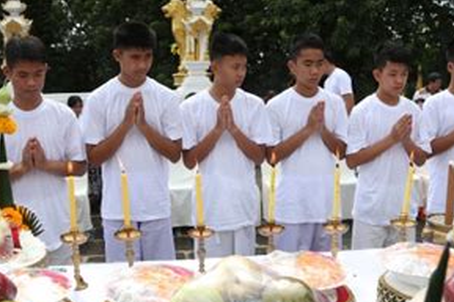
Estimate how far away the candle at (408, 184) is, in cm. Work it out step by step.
Opposite edges: (412, 157), (405, 219)
Actual span ≈ 24.5 cm
Span in the image = √((412 - 405)² + (219 - 157)²) = 62 px
Focal length ≈ 620 px
Depth = focal length × actual span / span in the image = 620 × 24.5 / 62 = 245.0 cm
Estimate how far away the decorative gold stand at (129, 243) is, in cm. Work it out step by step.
Opposite edges: (117, 230), (133, 265)
Actual span ≈ 13.0 cm
Span in the image = √((133 - 117)² + (265 - 230)²) = 38 px
Depth = focal length × actual span / span in the image = 620 × 13.0 / 38 = 212.1 cm
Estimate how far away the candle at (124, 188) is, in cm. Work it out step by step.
Opposite edges: (120, 157), (126, 227)
Actual span ≈ 23.2 cm
Span in the image = √((126 - 120)² + (227 - 157)²) = 70 px
Depth = focal length × actual span / span in the image = 620 × 23.2 / 70 = 205.5 cm
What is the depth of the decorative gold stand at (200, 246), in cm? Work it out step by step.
Opposite edges: (194, 226), (205, 270)
Actual span ≈ 15.7 cm
Span in the image = √((205 - 194)² + (270 - 226)²) = 45 px
Depth = focal length × actual span / span in the image = 620 × 15.7 / 45 = 216.3 cm
